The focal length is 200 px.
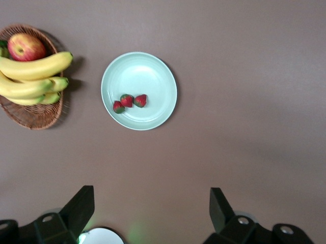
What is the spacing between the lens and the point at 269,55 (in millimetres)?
454

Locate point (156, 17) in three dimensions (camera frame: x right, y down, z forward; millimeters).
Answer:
(-20, -254, 467)

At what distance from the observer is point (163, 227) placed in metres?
0.645

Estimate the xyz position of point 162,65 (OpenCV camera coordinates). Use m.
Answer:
(-0.005, -0.143, 0.478)

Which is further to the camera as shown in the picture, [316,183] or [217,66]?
[316,183]

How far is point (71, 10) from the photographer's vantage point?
491 millimetres

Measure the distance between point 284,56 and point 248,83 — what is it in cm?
9.4

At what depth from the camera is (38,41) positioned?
0.483 m

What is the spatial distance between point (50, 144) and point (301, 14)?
746 mm

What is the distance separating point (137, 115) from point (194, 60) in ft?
0.679

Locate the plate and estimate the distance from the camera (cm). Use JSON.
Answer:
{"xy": [153, 71], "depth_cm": 49.9}

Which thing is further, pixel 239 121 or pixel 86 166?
pixel 86 166

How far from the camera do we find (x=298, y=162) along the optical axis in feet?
1.694

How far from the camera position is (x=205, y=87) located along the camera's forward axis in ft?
1.630

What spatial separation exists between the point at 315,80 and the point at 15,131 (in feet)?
2.811

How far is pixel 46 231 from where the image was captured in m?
0.094

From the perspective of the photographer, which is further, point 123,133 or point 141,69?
point 123,133

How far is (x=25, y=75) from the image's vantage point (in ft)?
1.519
